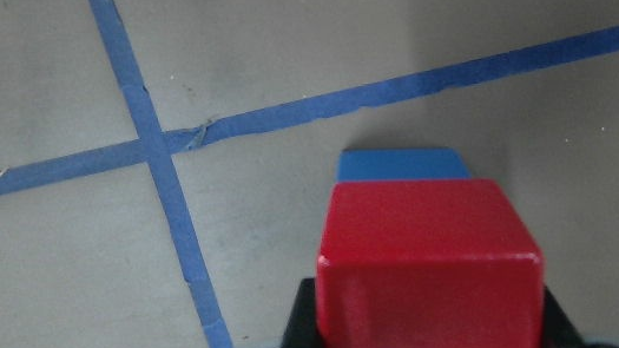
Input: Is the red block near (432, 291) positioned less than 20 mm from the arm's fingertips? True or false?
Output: false
